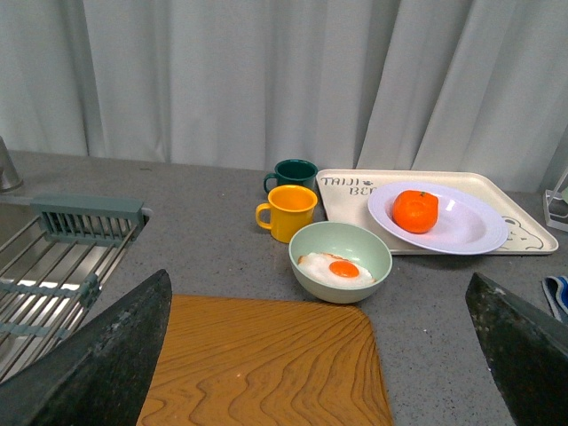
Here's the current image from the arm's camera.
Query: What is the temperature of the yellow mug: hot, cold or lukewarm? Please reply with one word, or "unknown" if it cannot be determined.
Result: Unknown
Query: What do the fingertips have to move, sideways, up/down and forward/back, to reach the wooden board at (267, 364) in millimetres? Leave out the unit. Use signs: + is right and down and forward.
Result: [-26, +251, +165]
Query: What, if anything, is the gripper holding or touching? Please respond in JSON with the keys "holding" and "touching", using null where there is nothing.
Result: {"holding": null, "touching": null}
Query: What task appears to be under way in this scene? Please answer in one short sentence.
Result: The task appears to involve handling or arranging dishes and food-like items on a counter, although the exact goal is unclear.
